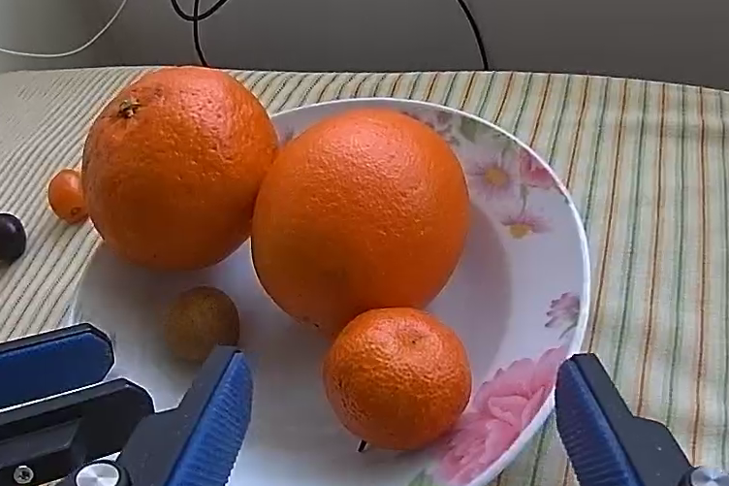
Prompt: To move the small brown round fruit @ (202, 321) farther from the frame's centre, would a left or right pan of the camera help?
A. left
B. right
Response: B

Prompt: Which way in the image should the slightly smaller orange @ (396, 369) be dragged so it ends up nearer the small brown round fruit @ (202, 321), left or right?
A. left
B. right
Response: A

